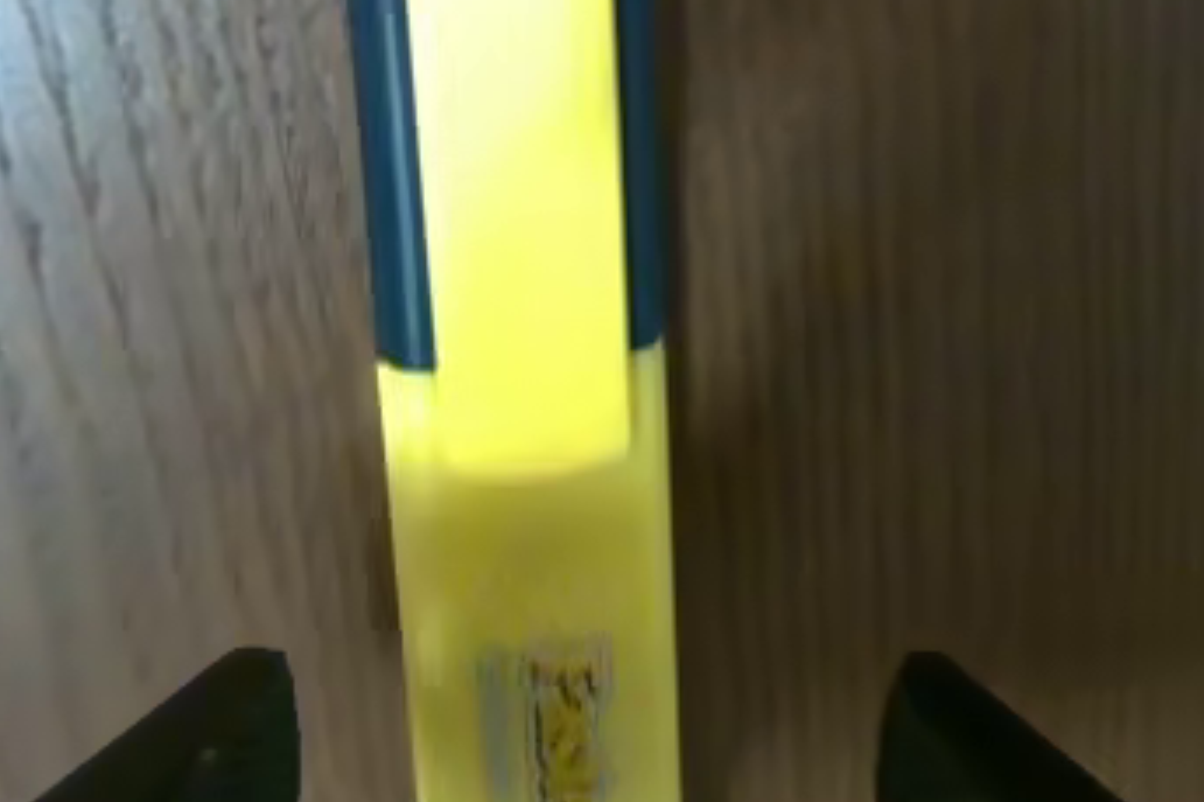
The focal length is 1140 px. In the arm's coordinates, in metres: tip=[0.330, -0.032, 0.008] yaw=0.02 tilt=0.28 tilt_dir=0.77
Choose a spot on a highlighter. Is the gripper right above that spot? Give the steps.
Highlighter: pixel (519, 344)
Spot straight below the gripper: (556, 678)
Gap right in the image ~ -0.003 m
Gap up in the image ~ 0.031 m
Image right, in the arm's axes = (cos(yaw), sin(yaw)) = (cos(0.02), sin(0.02)) = (1.000, 0.020)
Image up, in the arm's axes = (-sin(yaw), cos(yaw)) = (-0.020, 1.000)
Move = gap right * image right + gap up * image up = -0.003 * (1.000, 0.020) + 0.031 * (-0.020, 1.000) = (-0.004, 0.031) m
Goal = tip + move = (0.330, -0.032) + (-0.004, 0.031) = (0.326, -0.001) m
Distance to move = sqrt((-0.004)**2 + 0.031**2) = 0.031 m
Lined up (within 0.02 m)? 0.031 >= 0.02, so no
